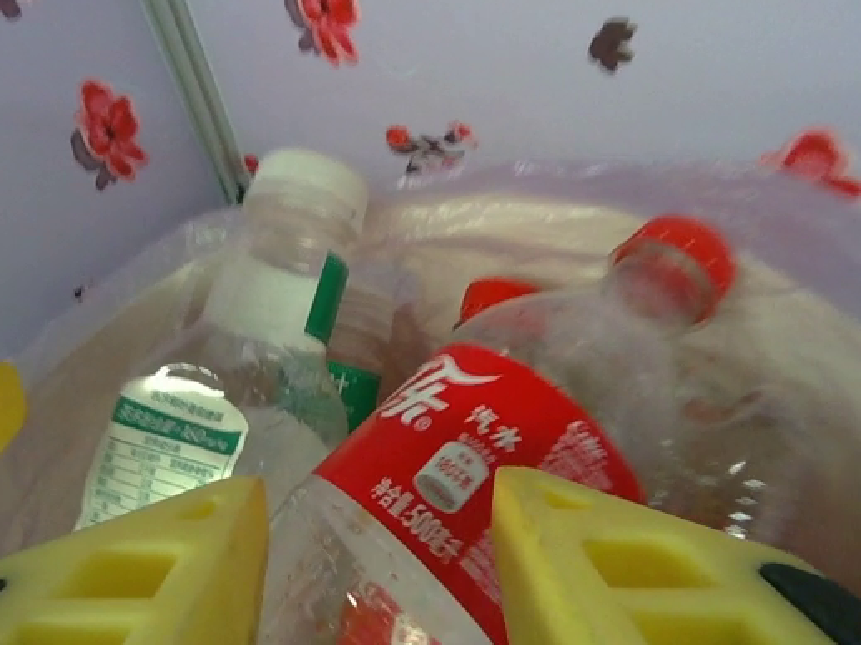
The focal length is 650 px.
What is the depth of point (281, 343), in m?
0.193
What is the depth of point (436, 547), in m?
0.117
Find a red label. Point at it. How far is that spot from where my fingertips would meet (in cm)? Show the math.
Where the fingertips would meet: at (379, 504), depth: about 9.3 cm
Red label: at (474, 411), depth: about 13.3 cm
Ahead = object depth - fingertip depth = 13.3 - 9.3 = 4.0 cm
Right of the fingertips: about 2.0 cm
Down from the fingertips: about -0.4 cm
Total distance = sqrt(ahead^2 + right^2 + down^2) = sqrt(4.0^2 + 2.0^2 + (-0.4)^2) = 4.5 cm
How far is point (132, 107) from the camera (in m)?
0.714
